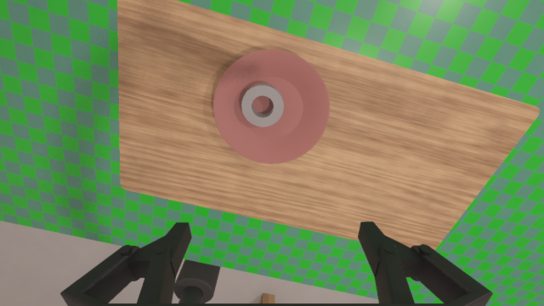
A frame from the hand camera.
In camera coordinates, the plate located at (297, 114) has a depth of 37 centimeters.
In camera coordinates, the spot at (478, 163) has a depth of 40 centimeters.
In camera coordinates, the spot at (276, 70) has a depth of 34 centimeters.
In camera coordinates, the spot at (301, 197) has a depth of 44 centimeters.
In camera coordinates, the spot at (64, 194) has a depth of 45 centimeters.
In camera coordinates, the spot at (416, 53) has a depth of 33 centimeters.
